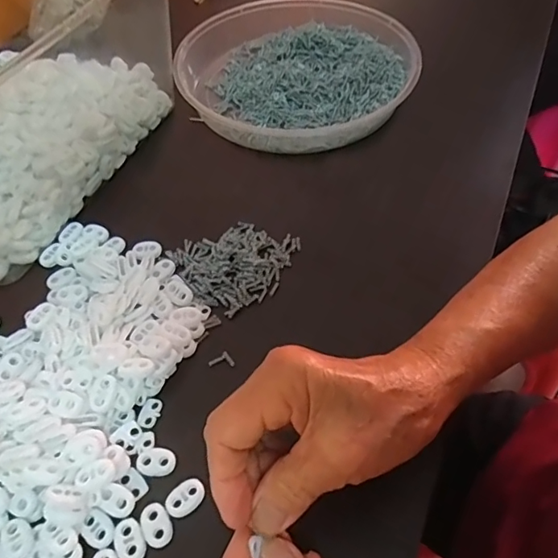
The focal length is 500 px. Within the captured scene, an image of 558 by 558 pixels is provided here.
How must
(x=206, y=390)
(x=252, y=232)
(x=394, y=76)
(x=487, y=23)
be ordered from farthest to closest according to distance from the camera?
1. (x=487, y=23)
2. (x=394, y=76)
3. (x=252, y=232)
4. (x=206, y=390)

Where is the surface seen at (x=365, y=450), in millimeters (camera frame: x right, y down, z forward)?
(36, 71, 207)

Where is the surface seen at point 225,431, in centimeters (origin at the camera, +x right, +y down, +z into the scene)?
(-2.3, 6.6, 21.6)

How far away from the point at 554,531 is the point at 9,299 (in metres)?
0.395

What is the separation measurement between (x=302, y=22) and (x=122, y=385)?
45.1cm

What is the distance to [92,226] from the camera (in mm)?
404

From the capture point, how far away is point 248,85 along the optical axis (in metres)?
0.501

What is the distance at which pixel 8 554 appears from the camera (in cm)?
25.8

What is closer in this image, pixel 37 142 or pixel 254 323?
pixel 254 323

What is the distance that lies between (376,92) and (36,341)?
0.365 m

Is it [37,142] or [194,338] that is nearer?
[194,338]

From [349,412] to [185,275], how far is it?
20.0 centimetres

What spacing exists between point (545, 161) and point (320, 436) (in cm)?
120.1

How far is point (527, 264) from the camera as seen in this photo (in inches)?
11.37

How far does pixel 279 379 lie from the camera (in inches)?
8.37

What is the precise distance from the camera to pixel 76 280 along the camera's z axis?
36.7 centimetres

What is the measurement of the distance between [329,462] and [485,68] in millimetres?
690

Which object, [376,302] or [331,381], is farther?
[376,302]

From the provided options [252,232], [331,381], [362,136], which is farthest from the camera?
[362,136]

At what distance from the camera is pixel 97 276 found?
366 mm

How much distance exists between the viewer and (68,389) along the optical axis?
0.300 metres

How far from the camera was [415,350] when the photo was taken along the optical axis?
0.819ft

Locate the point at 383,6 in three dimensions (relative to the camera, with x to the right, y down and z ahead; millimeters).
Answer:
(152, -395, 727)
